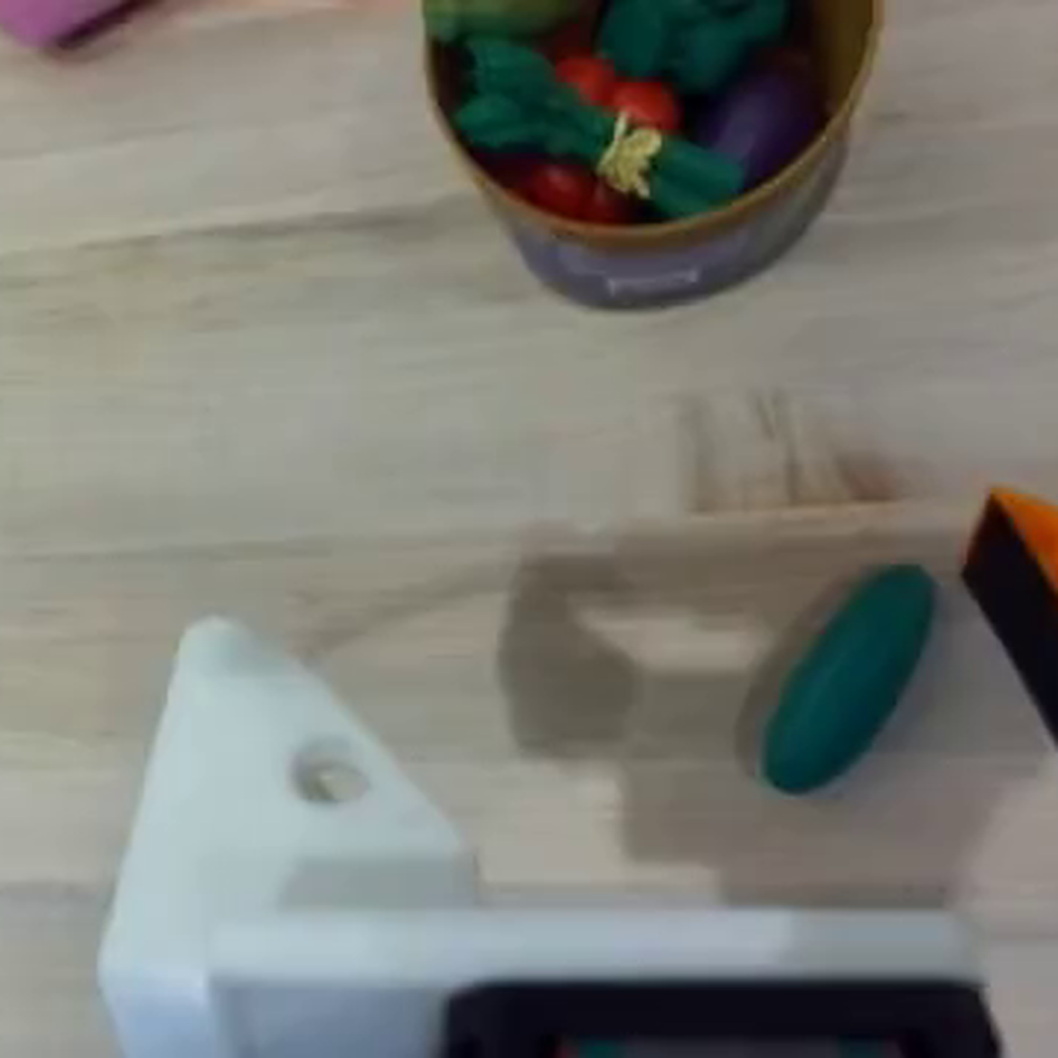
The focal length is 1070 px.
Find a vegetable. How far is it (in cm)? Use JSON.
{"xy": [762, 121], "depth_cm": 37.3}
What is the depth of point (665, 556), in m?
0.418
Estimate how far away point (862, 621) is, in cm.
36.7
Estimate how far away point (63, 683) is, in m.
0.460
